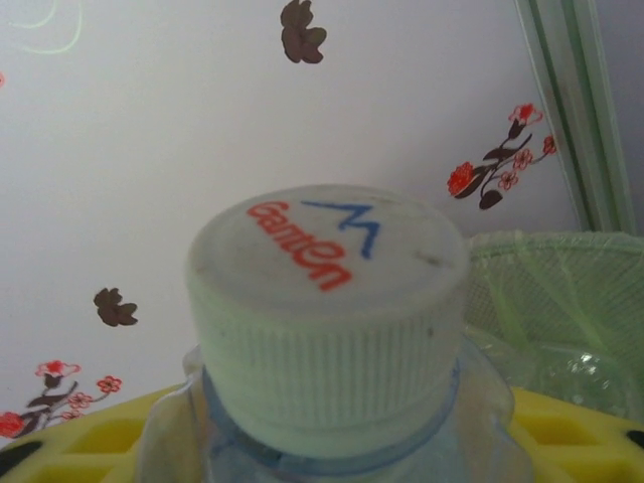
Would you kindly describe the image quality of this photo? The photo is somewhat soft and grainy, with rather dim lighting.
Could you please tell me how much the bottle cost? I'm sorry, but I can't tell the bottle's price from a photo.
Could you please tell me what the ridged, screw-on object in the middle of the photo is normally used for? Sealing a bottle
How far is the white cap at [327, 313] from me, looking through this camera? 5.9 centimetres
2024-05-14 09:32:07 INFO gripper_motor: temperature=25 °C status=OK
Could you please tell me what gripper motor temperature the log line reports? 25 °C
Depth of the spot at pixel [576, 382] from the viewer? 23.4 centimetres
